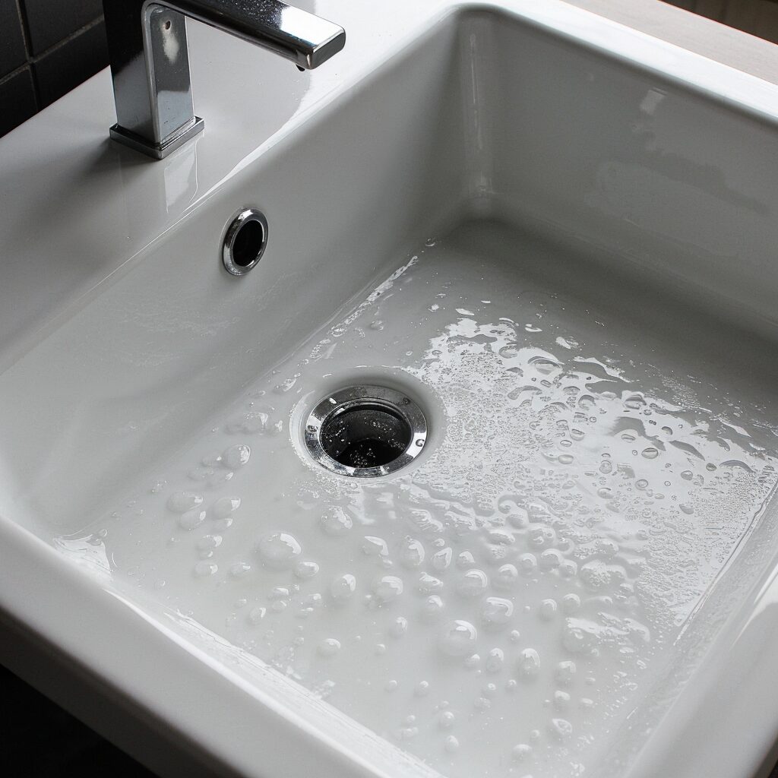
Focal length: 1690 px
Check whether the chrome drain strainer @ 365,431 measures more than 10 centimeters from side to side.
No

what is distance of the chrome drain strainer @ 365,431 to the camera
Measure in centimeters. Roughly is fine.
Roughly 89 centimeters

